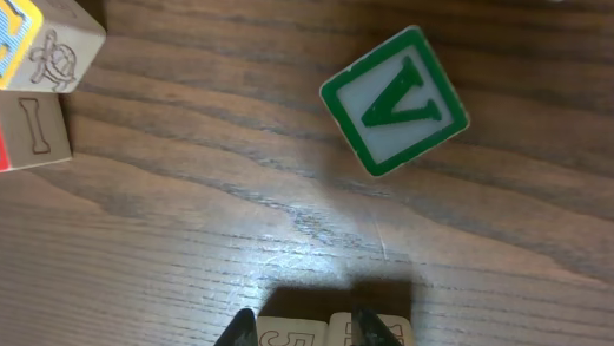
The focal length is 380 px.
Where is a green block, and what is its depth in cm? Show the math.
Pixel: (391, 98)
Edges: (345, 134), (443, 73)
Apparent size = sqrt((443 - 345)**2 + (134 - 73)**2) = 115 px
True size ~ 2.9 cm
Distance = focal length * true size / apparent size = 380 * 2.9 / 115 = 9.6 cm
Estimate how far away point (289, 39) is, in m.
0.130
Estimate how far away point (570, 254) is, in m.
0.128
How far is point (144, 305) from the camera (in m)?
0.165
